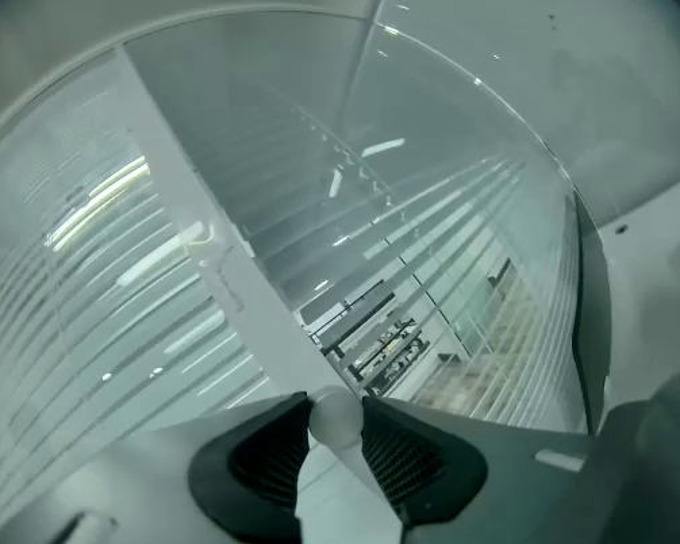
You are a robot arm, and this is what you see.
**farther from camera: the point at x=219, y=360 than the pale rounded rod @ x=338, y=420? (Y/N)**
Y

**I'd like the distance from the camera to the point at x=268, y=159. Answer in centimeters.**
19.4

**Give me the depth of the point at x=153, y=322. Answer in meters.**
0.109

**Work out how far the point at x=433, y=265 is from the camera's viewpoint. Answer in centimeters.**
19.7

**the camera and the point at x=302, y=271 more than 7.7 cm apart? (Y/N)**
Y

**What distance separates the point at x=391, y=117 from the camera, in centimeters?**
29.4

